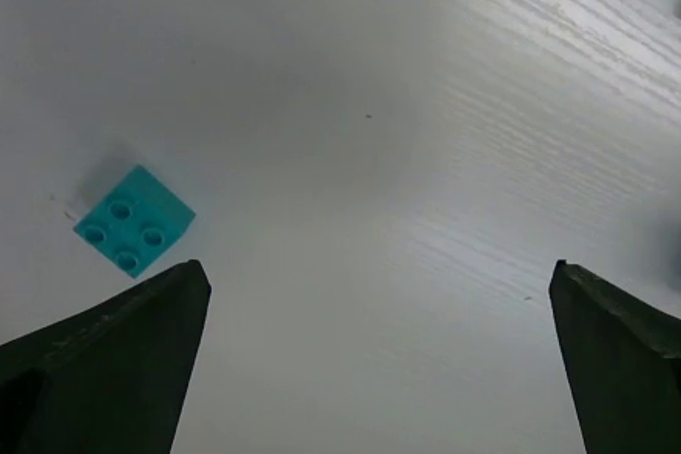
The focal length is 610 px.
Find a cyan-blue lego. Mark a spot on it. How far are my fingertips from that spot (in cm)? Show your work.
Where the fingertips would meet: at (376, 273), depth ≈ 14.9 cm
Cyan-blue lego: at (139, 220), depth ≈ 23.6 cm
Ahead = object depth - fingertip depth = 23.6 - 14.9 = 8.7 cm
Right of the fingertips ≈ -9.7 cm
Down from the fingertips ≈ -1.0 cm
Total distance = √(ahead² + right² + down²) = √(8.7² + (-9.7)² + (-1.0)²) = 13.1 cm
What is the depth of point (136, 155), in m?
0.244
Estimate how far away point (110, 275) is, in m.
0.267
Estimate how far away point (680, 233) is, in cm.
26.9
